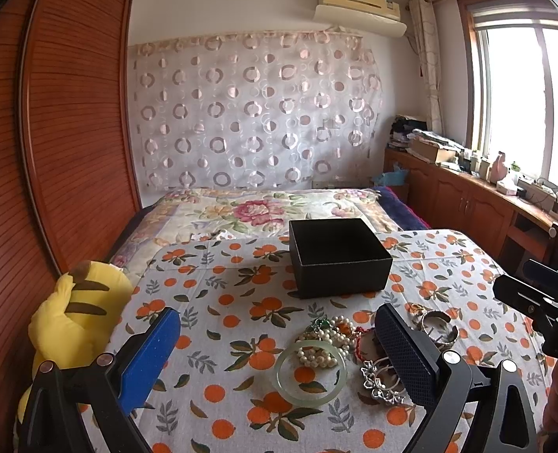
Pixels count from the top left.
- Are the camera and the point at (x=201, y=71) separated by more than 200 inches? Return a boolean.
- False
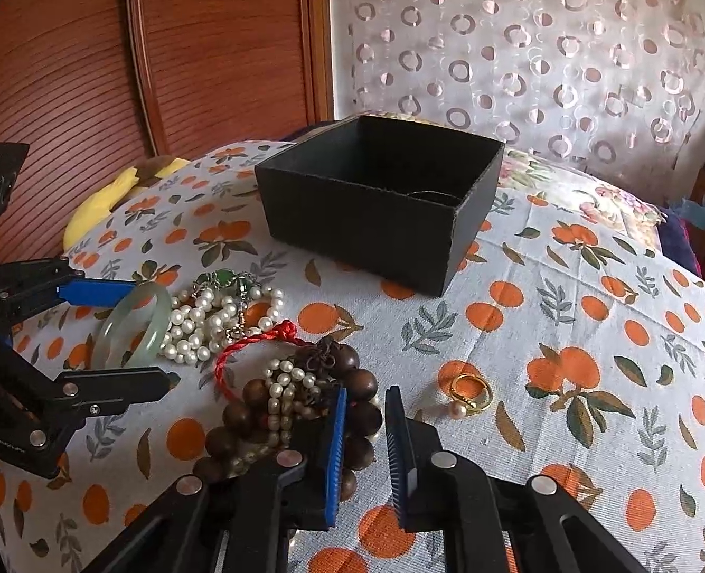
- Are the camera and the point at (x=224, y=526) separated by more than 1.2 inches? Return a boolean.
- True
